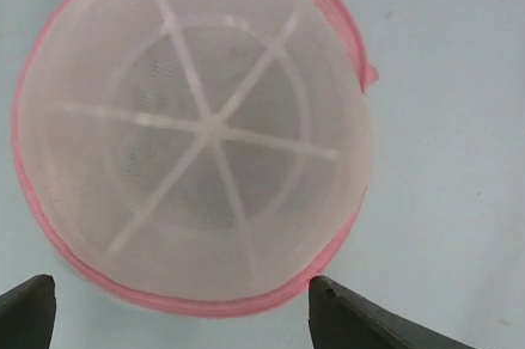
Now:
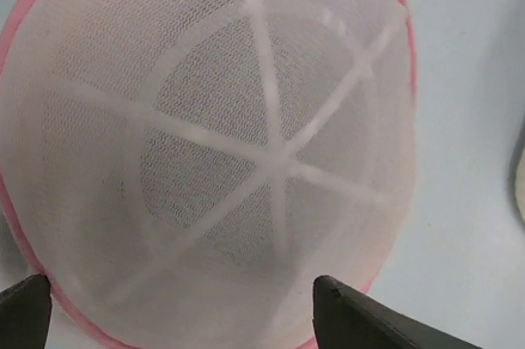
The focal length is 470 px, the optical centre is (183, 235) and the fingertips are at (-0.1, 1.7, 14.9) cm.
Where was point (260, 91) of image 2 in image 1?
[186, 82]
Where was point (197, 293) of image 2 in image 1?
[176, 242]
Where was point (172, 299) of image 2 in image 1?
[159, 247]
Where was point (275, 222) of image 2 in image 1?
[223, 176]
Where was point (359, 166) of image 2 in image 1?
[295, 127]
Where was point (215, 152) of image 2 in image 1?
[162, 130]
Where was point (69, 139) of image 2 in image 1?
[62, 138]
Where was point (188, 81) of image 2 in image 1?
[134, 85]
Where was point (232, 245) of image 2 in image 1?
[193, 198]
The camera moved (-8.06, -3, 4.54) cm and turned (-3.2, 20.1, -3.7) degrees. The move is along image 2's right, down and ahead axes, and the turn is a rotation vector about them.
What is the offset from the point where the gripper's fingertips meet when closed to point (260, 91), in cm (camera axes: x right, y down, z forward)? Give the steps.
Match in image 1: (186, 82)
Lens distortion: small
Without the rotation = (186, 82) rotated by (3.2, -20.1, 3.7) degrees = (25, 37)
Disparity in x = 25 − 260 = -235 px
Pixels from centre = 25 − 183 = -158 px
Depth = (focal length × move right − pixels from centre × move ahead) ÷ disparity = (470 × (-8.06) − (-158) × 4.54) ÷ (-235) = (-3788.2 − (-717.32)) ÷ (-235) = -3070.88 ÷ (-235) = 13.1 cm
Right of the camera = (x − centre x) × depth ÷ focal length = (260 − 183) × 13.1 ÷ 470 = 2.1 cm
Down from the camera = (y − centre y) × depth ÷ focal length = (91 − 235) × 13.1 ÷ 470 = -4.0 cm
Offset = (right, down, depth) − fingertips = (2.1, -4.0, 13.1) − (-0.1, 1.7, 14.9) = (2.2, -5.7, -1.8) cm
Between the fingers? no
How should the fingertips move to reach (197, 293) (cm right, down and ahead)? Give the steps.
Match in image 1: (176, 242)
Lens distortion: small
Without the rotation = (176, 242) rotated by (3.2, -20.1, 3.7) degrees = (3, 209)
Disparity in x = 3 − 197 = -194 px
Pixels from centre = 3 − 183 = -180 px
Depth = (focal length × move right − pixels from centre × move ahead) ÷ disparity = (470 × (-8.06) − (-180) × 4.54) ÷ (-194) = (-3788.2 − (-817.2)) ÷ (-194) = -2971 ÷ (-194) = 15.3 cm
Right of the camera = (x − centre x) × depth ÷ focal length = (197 − 183) × 15.3 ÷ 470 = 0.5 cm
Down from the camera = (y − centre y) × depth ÷ focal length = (293 − 235) × 15.3 ÷ 470 = 1.9 cm
Offset = (right, down, depth) − fingertips = (0.5, 1.9, 15.3) − (-0.1, 1.7, 14.9) = (0.6, 0.2, 0.4) cm
Between the fingers? yes
